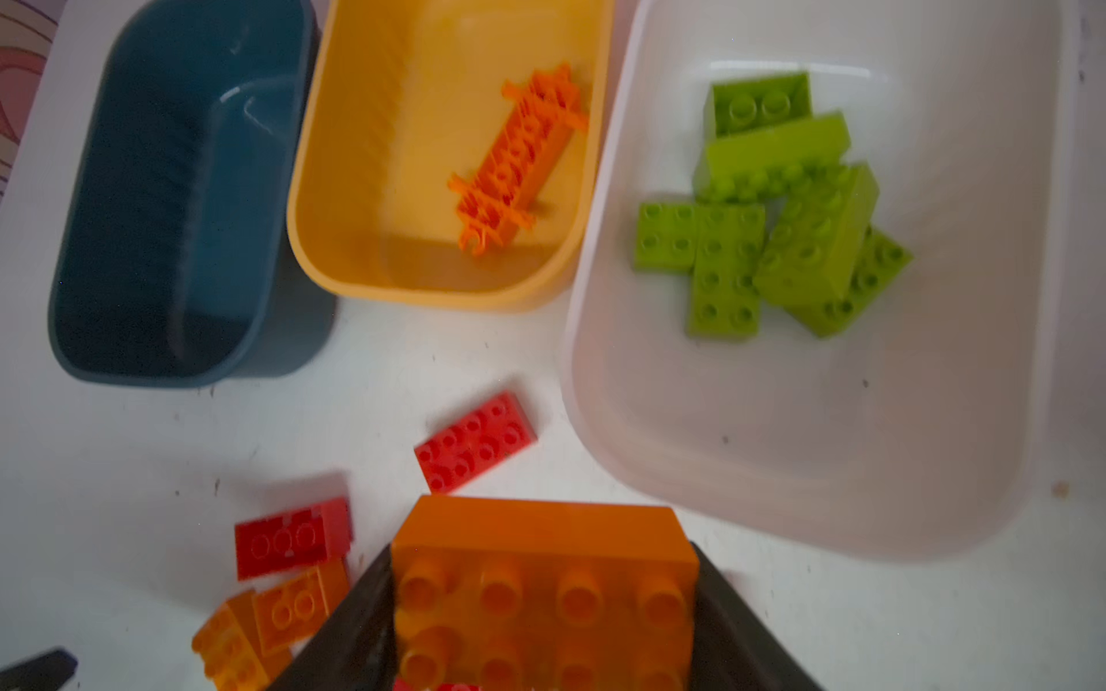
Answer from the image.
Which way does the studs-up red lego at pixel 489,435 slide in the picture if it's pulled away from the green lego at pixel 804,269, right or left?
Left.

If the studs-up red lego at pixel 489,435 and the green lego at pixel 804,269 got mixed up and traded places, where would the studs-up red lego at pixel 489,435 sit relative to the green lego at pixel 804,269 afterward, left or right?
Right.

